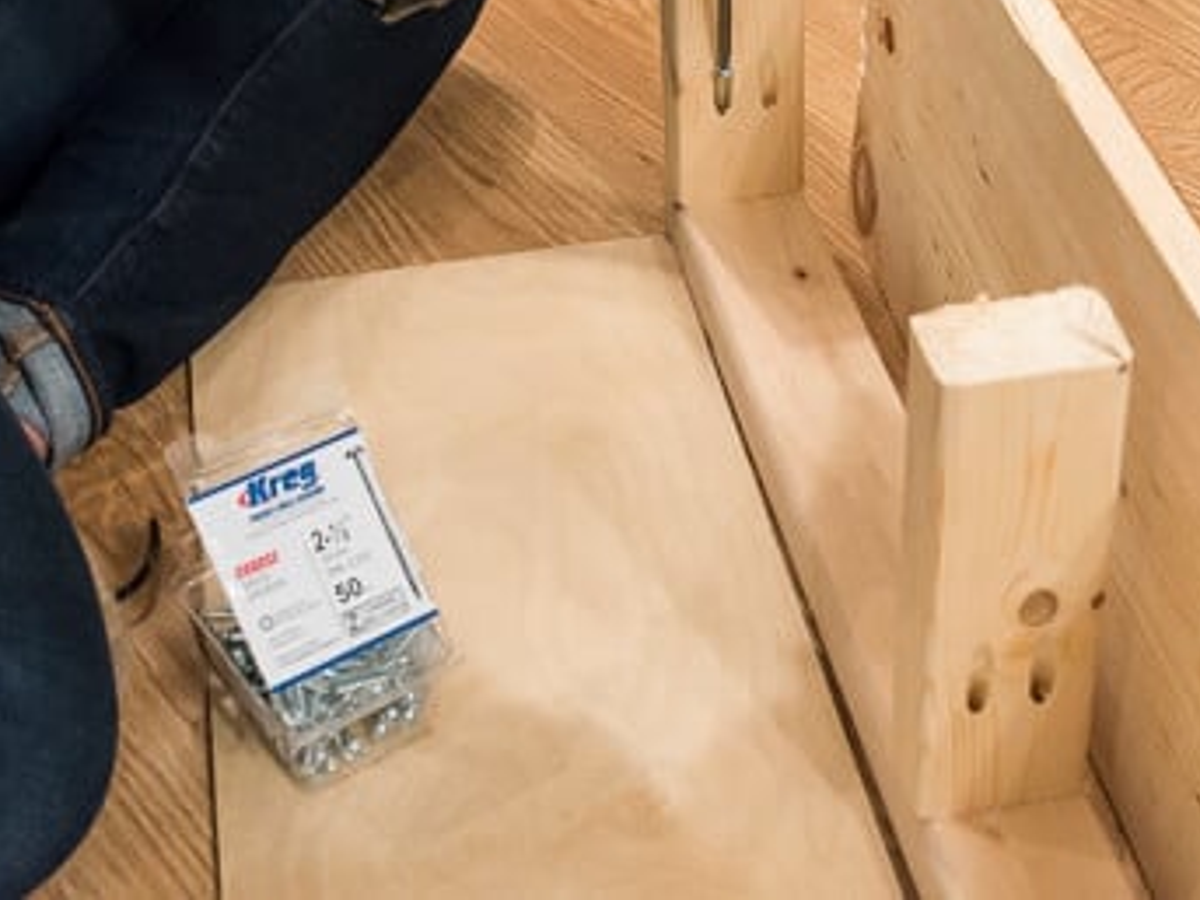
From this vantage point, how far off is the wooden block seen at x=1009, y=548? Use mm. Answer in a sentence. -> In camera coordinates, the wooden block seen at x=1009, y=548 has a depth of 1228 millimetres.
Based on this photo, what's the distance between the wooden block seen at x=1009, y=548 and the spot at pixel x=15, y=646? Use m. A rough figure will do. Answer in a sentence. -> The wooden block seen at x=1009, y=548 and the spot at pixel x=15, y=646 sit about 0.39 metres from each other.
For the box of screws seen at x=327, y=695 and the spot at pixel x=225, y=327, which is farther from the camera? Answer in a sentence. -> Of the pair the box of screws seen at x=327, y=695 and the spot at pixel x=225, y=327, the one farther out is the spot at pixel x=225, y=327.
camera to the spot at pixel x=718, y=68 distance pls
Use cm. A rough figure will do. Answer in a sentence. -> The z-distance from the camera to the spot at pixel x=718, y=68 is 161 centimetres.
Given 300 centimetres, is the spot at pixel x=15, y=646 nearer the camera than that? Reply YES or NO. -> YES
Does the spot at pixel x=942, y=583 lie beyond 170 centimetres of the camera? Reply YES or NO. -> NO
